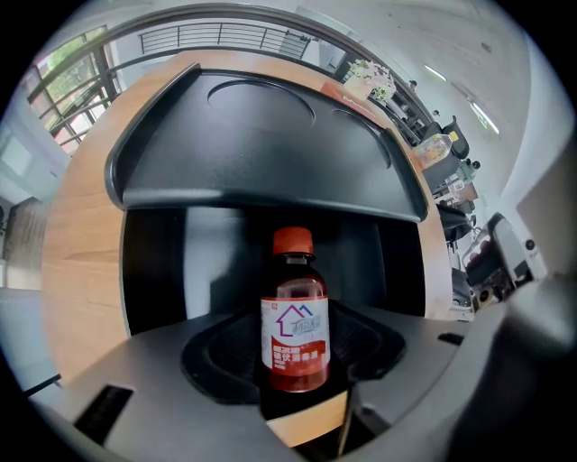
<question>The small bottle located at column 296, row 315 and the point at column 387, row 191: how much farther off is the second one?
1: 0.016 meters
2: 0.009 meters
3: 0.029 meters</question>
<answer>3</answer>
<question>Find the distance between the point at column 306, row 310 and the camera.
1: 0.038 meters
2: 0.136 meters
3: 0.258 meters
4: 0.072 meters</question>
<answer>4</answer>
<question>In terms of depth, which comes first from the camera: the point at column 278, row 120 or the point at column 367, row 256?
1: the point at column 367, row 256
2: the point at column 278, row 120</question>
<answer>2</answer>
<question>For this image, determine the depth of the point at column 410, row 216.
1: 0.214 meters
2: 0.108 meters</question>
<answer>2</answer>
